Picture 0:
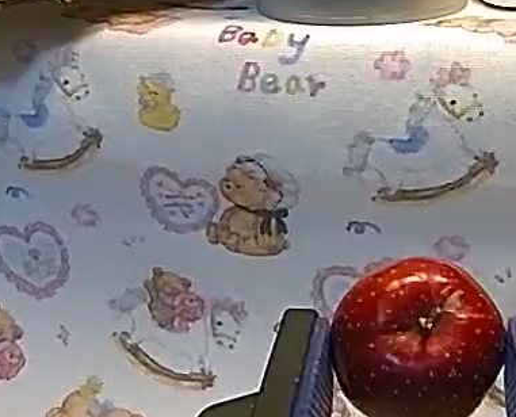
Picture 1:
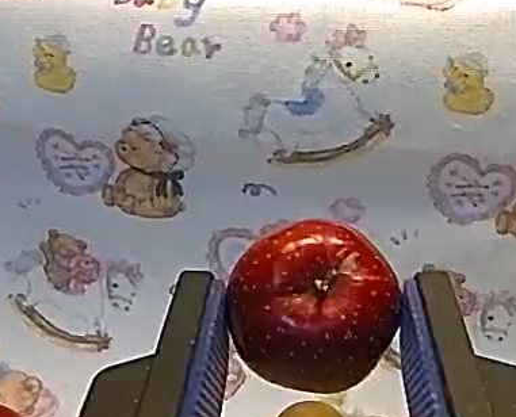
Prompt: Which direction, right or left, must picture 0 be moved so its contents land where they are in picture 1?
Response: left

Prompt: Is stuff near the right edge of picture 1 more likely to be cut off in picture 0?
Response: yes

